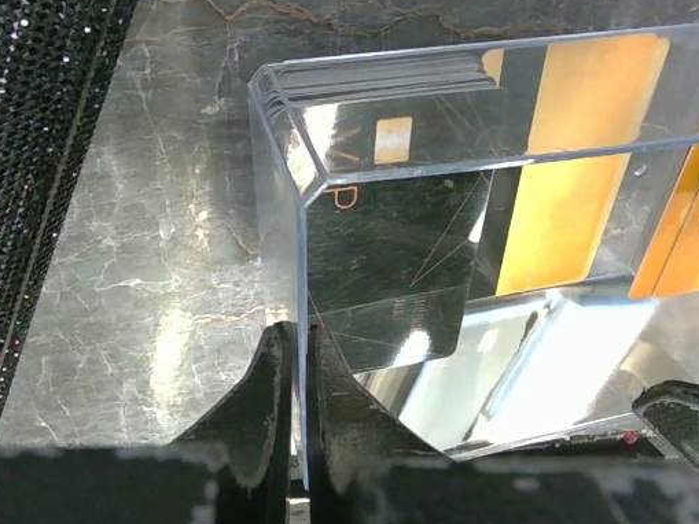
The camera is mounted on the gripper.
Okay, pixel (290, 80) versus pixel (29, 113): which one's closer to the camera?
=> Pixel (29, 113) is nearer the lens.
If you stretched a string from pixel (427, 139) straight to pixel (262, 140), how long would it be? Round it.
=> I'd say 0.04 metres.
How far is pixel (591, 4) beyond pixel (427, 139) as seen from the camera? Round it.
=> 0.06 metres farther.
